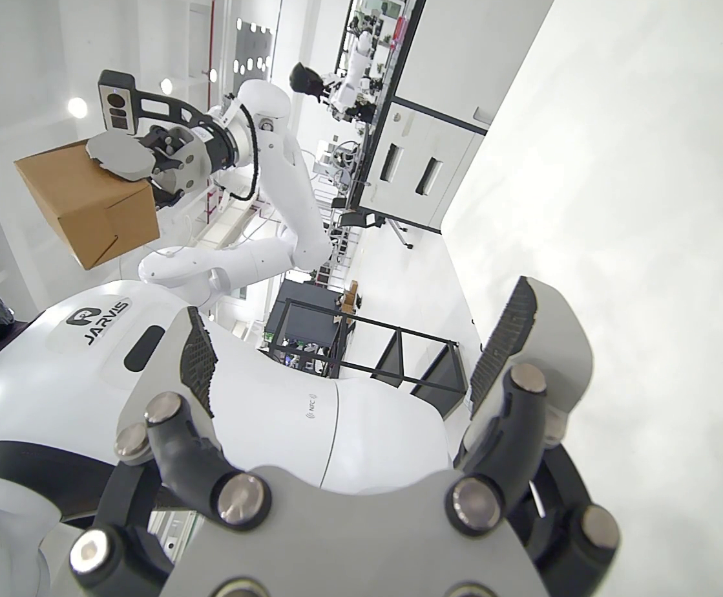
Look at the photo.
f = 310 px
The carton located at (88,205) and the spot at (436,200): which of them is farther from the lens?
the spot at (436,200)

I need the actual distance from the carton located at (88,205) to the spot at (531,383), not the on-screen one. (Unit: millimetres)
349 millimetres

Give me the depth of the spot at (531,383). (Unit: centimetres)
7.5 centimetres

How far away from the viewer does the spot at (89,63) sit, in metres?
3.921 metres

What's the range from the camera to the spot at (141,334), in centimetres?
37.9 centimetres

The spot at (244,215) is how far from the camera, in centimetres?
665.8 centimetres

